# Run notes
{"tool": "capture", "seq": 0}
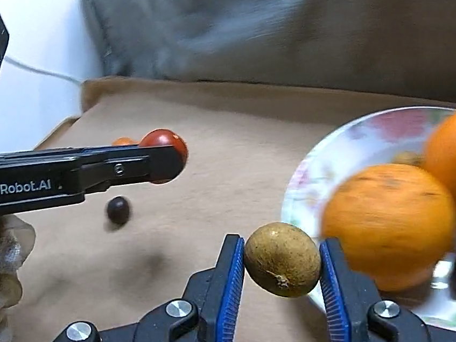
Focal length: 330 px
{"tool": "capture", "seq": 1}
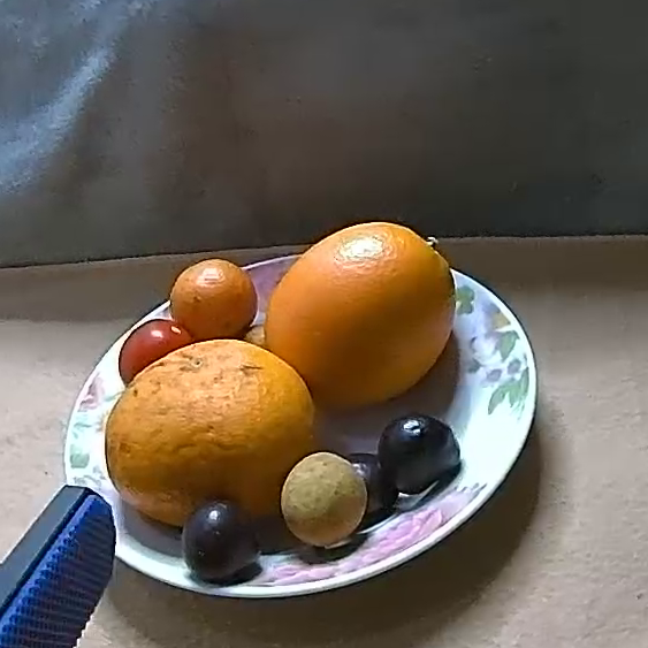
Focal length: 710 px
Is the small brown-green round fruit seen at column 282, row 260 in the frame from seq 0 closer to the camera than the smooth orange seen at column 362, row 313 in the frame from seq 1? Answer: Yep.
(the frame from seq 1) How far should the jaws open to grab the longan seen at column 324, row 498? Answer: Roughly 26 millimeters.
